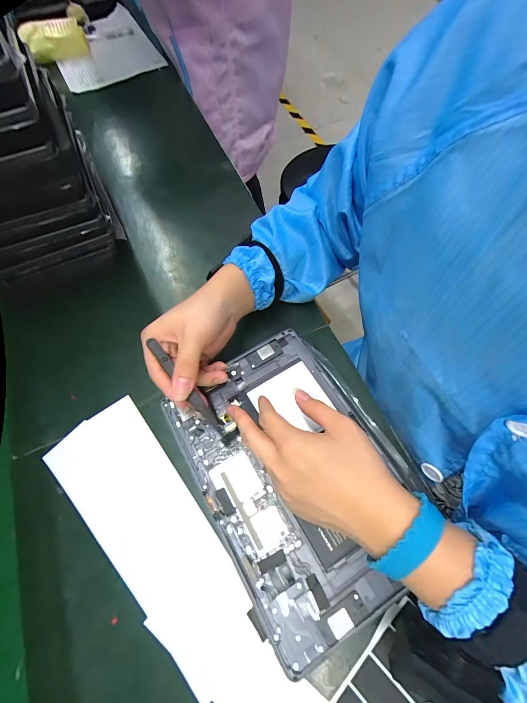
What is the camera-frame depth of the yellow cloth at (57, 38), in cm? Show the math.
Edges: (21, 41), (84, 33)
Real size parallel to the image plane: about 12.9 cm
Size in pixels = sqrt((84 - 21)^2 + (41 - 33)^2) = 64 px
Focal length: about 310 px
Depth = focal length * real size / size in pixels = 310 * 12.9 / 64 = 62.5 cm
